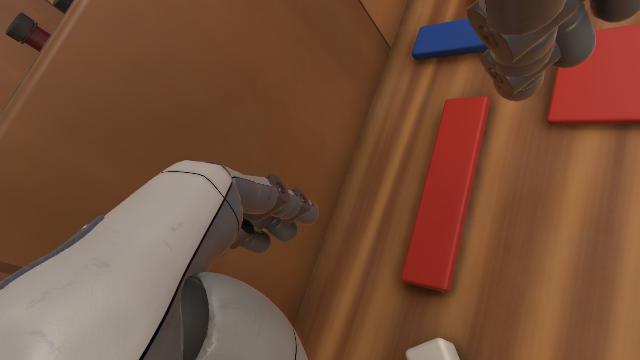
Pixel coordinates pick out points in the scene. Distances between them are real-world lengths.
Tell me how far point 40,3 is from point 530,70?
2.600 feet

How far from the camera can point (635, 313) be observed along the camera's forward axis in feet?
0.81

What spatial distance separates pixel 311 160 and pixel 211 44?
0.14 m

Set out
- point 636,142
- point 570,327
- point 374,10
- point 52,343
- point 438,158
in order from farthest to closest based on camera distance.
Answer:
point 374,10 > point 438,158 > point 636,142 > point 570,327 > point 52,343

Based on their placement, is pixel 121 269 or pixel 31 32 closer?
pixel 121 269

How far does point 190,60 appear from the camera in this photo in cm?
27.7

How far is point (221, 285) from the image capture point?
98 mm

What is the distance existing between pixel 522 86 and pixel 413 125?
30.5 centimetres

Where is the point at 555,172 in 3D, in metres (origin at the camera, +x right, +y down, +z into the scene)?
(0.183, -0.006, 0.311)

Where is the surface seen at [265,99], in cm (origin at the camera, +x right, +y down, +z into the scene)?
(-4.5, -6.7, 33.1)

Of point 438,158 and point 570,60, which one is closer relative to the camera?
point 570,60

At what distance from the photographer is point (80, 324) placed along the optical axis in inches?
2.71

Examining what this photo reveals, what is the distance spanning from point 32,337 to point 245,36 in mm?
282

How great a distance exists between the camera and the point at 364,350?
1.098 ft

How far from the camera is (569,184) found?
0.988ft

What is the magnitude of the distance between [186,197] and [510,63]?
0.299 feet

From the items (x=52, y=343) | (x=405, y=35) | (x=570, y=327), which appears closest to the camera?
(x=52, y=343)

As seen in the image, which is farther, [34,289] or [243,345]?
[243,345]

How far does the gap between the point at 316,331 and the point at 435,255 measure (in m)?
0.13

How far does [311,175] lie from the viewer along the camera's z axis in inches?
15.08

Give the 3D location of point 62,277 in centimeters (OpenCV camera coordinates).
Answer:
(-4.9, 1.8, 7.5)

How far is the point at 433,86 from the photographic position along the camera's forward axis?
41.6 centimetres

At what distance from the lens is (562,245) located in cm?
28.6
